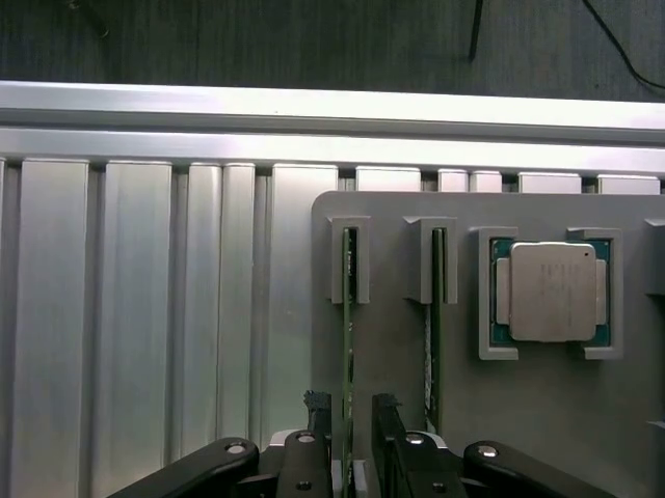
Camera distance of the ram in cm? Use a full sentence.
From the look of it, the ram is 16.6 cm from the camera.
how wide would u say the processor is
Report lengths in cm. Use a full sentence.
The physical width of the processor comes out to 5.2 cm.
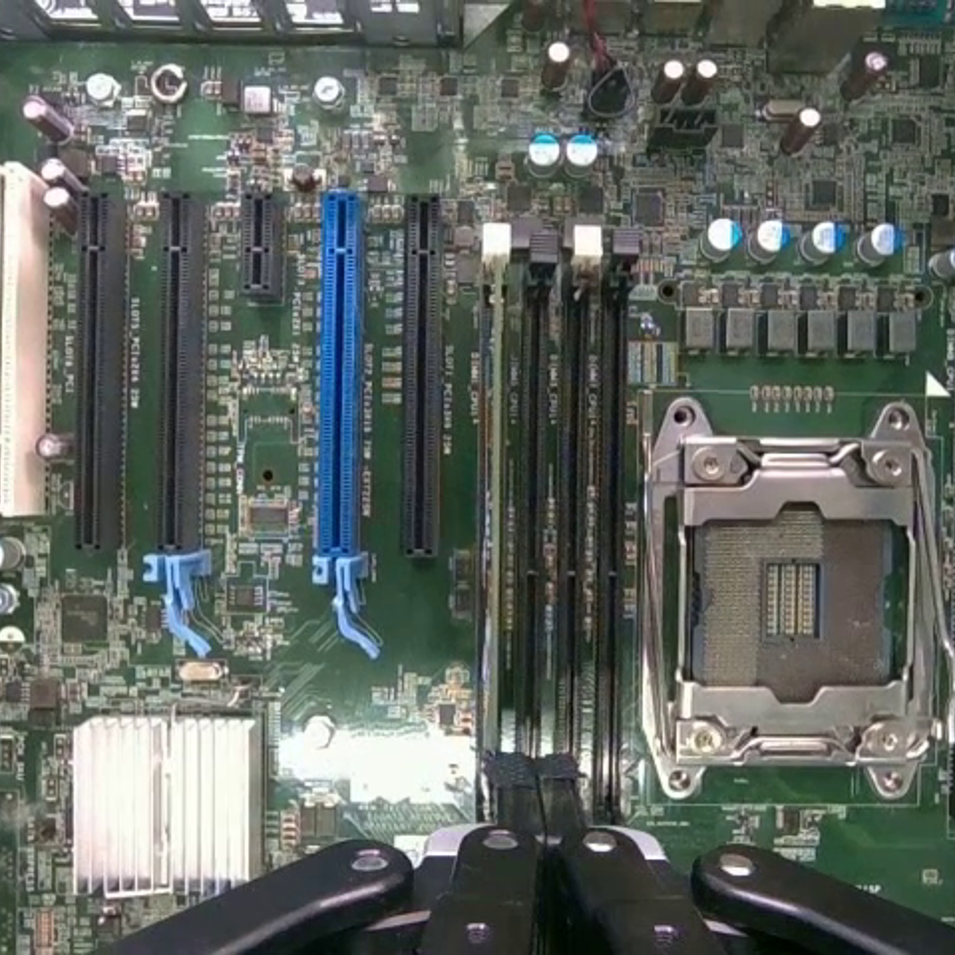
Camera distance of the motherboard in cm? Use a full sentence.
From the look of it, the motherboard is 20.4 cm from the camera.
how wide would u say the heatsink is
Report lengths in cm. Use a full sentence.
The physical width of the heatsink comes out to 4.6 cm.
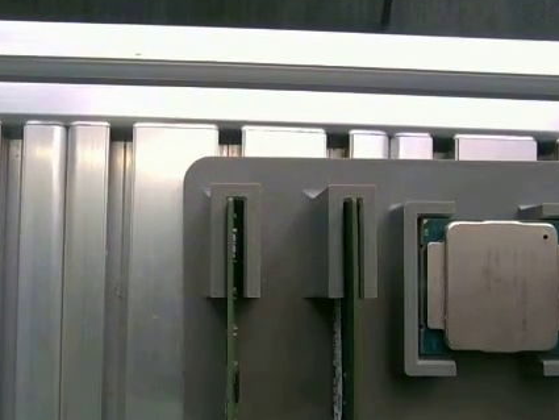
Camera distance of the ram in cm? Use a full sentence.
From the look of it, the ram is 16.3 cm from the camera.
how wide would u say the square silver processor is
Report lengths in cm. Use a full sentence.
The physical width of the square silver processor comes out to 3.8 cm.
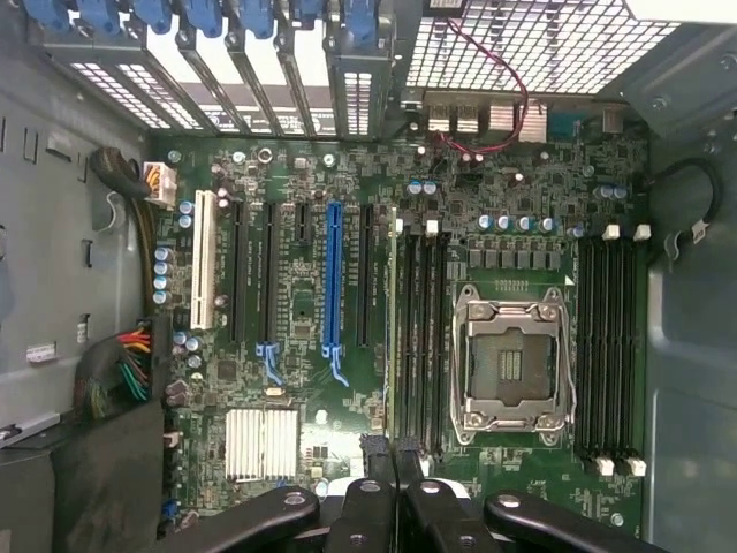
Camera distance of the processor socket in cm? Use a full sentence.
From the look of it, the processor socket is 29.6 cm from the camera.
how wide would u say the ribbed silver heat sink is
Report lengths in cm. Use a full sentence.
The physical width of the ribbed silver heat sink comes out to 4.5 cm.
